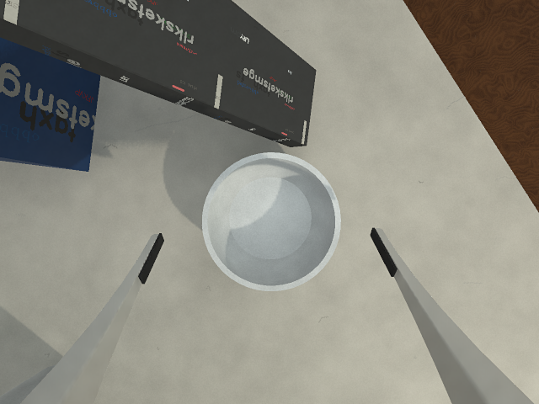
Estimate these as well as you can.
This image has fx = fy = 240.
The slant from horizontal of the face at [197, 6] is 43 deg.
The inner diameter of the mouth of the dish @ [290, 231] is 74 mm.
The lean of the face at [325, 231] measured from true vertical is 13 deg.
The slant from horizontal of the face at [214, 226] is 79 deg.
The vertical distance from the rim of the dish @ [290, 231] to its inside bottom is 29 mm.
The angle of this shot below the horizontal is 89 deg.
